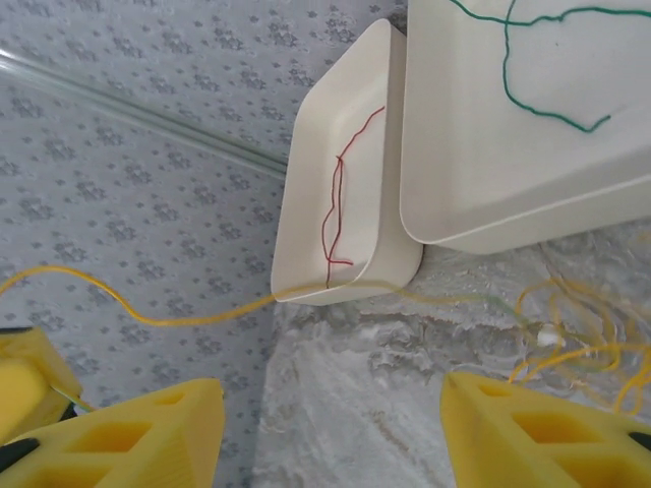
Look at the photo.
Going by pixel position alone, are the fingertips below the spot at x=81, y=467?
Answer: no
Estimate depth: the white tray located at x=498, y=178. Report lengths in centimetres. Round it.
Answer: 38
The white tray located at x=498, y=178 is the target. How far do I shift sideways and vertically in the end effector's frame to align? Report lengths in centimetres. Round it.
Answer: 16 right, 3 down
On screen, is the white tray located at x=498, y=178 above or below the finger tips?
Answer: above
